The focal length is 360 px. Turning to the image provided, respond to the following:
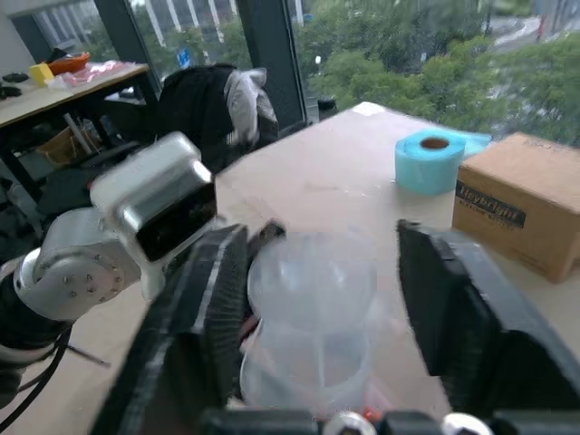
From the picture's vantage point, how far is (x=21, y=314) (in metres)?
0.235

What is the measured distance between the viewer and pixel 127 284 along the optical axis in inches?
10.30

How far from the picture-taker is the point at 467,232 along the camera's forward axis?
40.7 centimetres

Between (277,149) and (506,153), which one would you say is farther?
(277,149)

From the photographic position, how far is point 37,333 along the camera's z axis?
24.5 centimetres

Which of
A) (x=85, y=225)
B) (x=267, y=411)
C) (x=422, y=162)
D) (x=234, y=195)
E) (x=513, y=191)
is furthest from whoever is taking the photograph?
(x=234, y=195)

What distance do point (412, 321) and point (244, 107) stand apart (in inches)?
40.64

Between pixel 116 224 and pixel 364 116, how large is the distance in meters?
0.653

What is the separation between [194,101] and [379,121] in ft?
2.119

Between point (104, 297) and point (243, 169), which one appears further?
point (243, 169)

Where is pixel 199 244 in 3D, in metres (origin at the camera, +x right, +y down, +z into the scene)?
(-0.020, 0.006, 0.083)

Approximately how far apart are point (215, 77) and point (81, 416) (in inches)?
38.93

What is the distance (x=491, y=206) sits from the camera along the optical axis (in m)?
0.365

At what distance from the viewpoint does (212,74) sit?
1110 mm

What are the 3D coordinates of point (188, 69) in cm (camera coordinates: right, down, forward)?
(-32.4, -49.3, 116.3)

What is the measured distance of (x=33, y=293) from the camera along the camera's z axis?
0.755 ft

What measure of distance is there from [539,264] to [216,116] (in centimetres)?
95.0

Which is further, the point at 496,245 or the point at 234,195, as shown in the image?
the point at 234,195

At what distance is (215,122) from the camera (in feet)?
3.603

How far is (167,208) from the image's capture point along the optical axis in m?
0.163

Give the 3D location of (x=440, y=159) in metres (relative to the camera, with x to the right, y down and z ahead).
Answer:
(0.195, -0.076, 0.451)

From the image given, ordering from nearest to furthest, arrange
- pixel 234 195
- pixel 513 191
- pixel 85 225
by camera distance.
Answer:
pixel 85 225 → pixel 513 191 → pixel 234 195

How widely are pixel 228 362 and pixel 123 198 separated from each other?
0.110m
